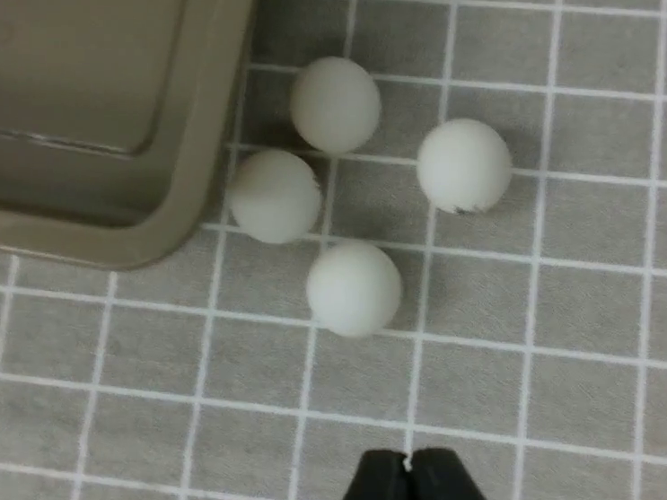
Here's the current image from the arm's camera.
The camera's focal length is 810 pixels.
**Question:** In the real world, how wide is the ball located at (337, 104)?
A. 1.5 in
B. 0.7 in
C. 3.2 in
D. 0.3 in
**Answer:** A.

